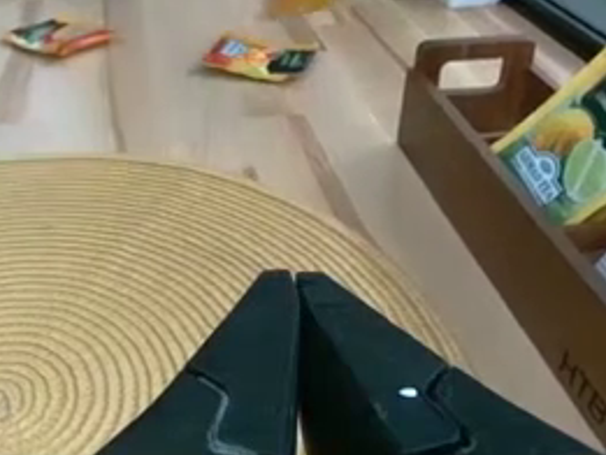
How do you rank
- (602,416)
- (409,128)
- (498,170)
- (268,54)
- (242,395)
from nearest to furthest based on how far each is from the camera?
(242,395) → (602,416) → (498,170) → (409,128) → (268,54)

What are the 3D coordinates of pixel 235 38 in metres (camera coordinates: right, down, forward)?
(-0.054, -0.151, 0.592)

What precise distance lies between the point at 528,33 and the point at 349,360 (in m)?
0.616

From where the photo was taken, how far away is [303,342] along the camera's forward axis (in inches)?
3.41

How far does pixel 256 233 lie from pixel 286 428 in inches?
12.80

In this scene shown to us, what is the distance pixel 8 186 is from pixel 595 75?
0.306 m

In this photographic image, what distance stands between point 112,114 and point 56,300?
0.593 ft

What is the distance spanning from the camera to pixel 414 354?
0.080 metres

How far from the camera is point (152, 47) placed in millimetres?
575

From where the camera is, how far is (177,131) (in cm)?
47.2

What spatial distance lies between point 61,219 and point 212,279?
94mm

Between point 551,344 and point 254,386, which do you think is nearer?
point 254,386

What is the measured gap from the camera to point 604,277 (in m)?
0.295

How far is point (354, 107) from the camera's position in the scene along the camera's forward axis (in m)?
0.511

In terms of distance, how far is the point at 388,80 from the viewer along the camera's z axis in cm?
54.8

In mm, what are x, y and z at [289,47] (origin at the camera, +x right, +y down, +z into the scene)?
(-12, -141, 585)

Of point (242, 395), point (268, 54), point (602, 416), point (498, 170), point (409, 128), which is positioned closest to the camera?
point (242, 395)

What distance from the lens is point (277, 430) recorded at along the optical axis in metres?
0.064

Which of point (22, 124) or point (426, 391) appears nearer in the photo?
point (426, 391)

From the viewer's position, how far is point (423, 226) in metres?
0.405

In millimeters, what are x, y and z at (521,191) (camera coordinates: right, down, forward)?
(94, -16, 335)

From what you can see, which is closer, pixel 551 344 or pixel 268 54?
pixel 551 344
